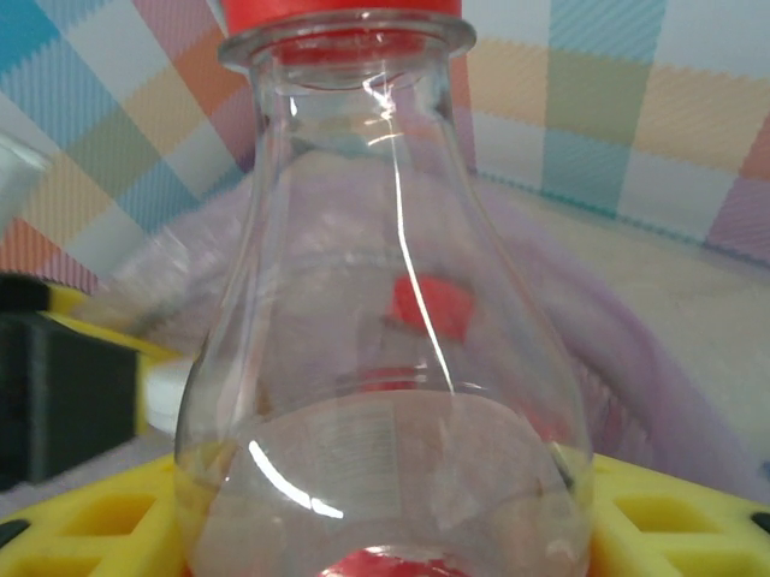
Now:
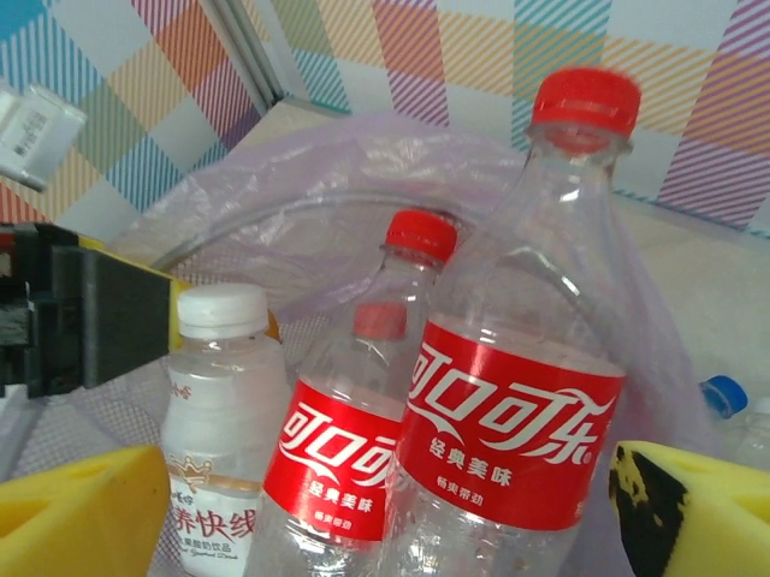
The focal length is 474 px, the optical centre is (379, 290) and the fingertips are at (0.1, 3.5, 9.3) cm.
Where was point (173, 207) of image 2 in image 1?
[148, 262]
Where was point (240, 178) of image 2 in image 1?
[221, 227]
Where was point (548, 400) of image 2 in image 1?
out of view
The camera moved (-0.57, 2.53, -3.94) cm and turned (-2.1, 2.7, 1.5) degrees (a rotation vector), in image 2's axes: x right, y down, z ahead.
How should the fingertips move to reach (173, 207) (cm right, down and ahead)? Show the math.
Match in image 1: (148, 262)
Lens distortion: small
With the camera's turn undone = (148, 262) rotated by (2.1, -2.7, -1.5) degrees = (118, 250)
Parallax in x = 118 − 173 = -55 px
Pixels from centre = 118 − 379 = -261 px
Depth = (focal length × move right − pixels from centre × move ahead) / parallax = (474 × (-0.57) − (-261) × (-3.94)) / (-55) = (-270.18 − 1028.34) / (-55) = -1298.52 / (-55) = 23.6 cm
Right of the camera = (x − centre x) × depth / focal length = (173 − 379) × 23.6 / 474 = -10.3 cm
Down from the camera = (y − centre y) × depth / focal length = (207 − 290) × 23.6 / 474 = -4.1 cm
From the fingertips = (right, down, depth) − fingertips = (-10.3, -4.1, 23.6) − (0.1, 3.5, 9.3) = (-10.4, -7.6, 14.3) cm
Between the fingers? no
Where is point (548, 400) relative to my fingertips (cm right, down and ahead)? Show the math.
Match in image 1: out of view, so can't triangulate
Depth by eye ≈ 12.7 cm
Right of the camera = (x − centre x) × depth / focal length = (548 − 379) × 12.7 / 474 = 4.5 cm
Down from the camera = (y − centre y) × depth / focal length = (400 − 290) × 12.7 / 474 = 2.9 cm
From the fingertips = (right, down, depth) − fingertips = (4.5, 2.9, 12.7) − (0.1, 3.5, 9.3) = (4.4, -0.6, 3.4) cm
Between the fingers? no
